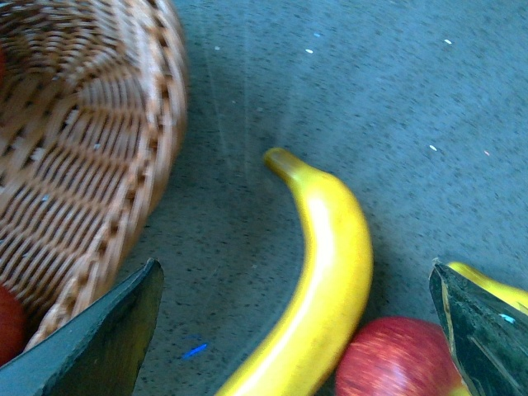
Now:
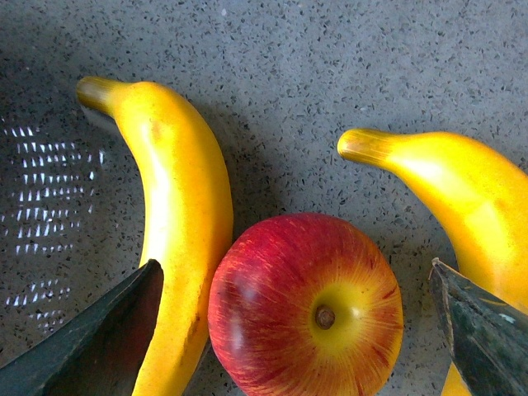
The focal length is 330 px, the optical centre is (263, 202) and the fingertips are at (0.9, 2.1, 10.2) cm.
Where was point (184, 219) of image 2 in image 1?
[344, 295]
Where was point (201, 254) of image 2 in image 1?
[346, 325]
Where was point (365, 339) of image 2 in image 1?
out of view
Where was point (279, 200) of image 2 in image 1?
[386, 292]
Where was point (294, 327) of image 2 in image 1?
out of view
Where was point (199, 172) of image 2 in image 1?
[363, 263]
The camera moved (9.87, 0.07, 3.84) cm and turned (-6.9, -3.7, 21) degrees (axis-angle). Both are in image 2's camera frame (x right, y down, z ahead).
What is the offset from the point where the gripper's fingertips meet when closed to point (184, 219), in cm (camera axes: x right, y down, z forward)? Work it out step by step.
Same point in image 1: (344, 295)
Lens distortion: small
Corrected for the turn = (344, 295) rotated by (6.9, 3.7, -21) degrees = (386, 217)
Disparity in x = 386 - 184 = 202 px
Pixels from centre = 386 - 263 = 123 px
Depth = (focal length * move right - pixels from centre * move ahead) / disparity = (330 * 9.87 - 123 * 3.84) / 202 = (3257.1 - 472.32) / 202 = 2784.78 / 202 = 13.8 cm
Right of the camera = (x - centre x) * depth / focal length = (184 - 263) * 13.8 / 330 = -3.3 cm
Down from the camera = (y - centre y) * depth / focal length = (219 - 202) * 13.8 / 330 = 0.7 cm
From the fingertips = (right, down, depth) - fingertips = (-3.3, 0.7, 13.8) - (0.9, 2.1, 10.2) = (-4.2, -1.4, 3.6) cm
Would closing now pinch that exact spot? no
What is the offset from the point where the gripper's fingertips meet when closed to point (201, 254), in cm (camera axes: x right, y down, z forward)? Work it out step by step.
Same point in image 1: (346, 325)
Lens distortion: small
Corrected for the turn = (346, 325) rotated by (6.9, 3.7, -21) degrees = (397, 244)
Disparity in x = 397 - 201 = 196 px
Pixels from centre = 397 - 263 = 134 px
Depth = (focal length * move right - pixels from centre * move ahead) / disparity = (330 * 9.87 - 134 * 3.84) / 196 = (3257.1 - 514.56) / 196 = 2742.54 / 196 = 14.0 cm
Right of the camera = (x - centre x) * depth / focal length = (201 - 263) * 14.0 / 330 = -2.6 cm
Down from the camera = (y - centre y) * depth / focal length = (254 - 202) * 14.0 / 330 = 2.2 cm
From the fingertips = (right, down, depth) - fingertips = (-2.6, 2.2, 14.0) - (0.9, 2.1, 10.2) = (-3.5, 0.1, 3.8) cm
Would closing now pinch that exact spot? no
